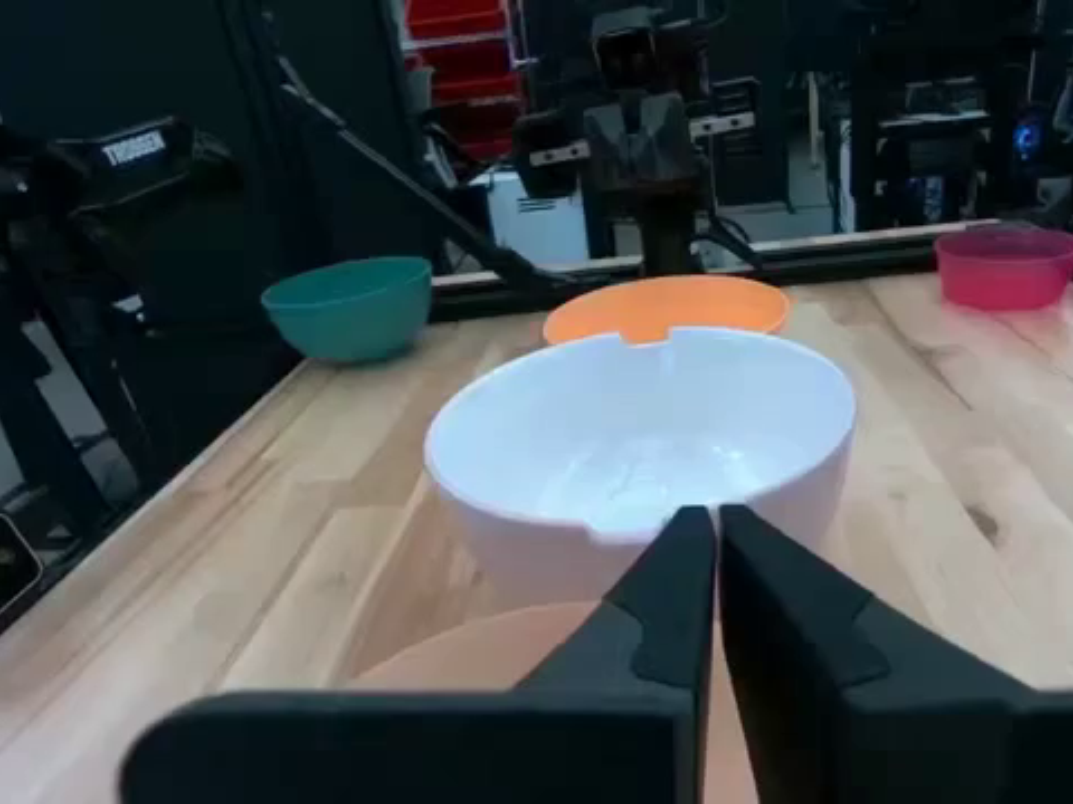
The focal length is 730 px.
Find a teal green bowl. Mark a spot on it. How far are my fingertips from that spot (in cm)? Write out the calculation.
Where the fingertips would meet: at (712, 530), depth ≈ 10.9 cm
Teal green bowl: at (347, 311), depth ≈ 60.7 cm
Ahead = object depth - fingertip depth = 60.7 - 10.9 = 49.8 cm
Right of the fingertips ≈ -25.8 cm
Down from the fingertips ≈ -9.9 cm
Distance = √(ahead² + right² + down²) = √(49.8² + (-25.8)² + (-9.9)²) = 57.0 cm
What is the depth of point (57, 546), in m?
0.41
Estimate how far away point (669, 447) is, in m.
0.38
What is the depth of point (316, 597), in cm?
36.5
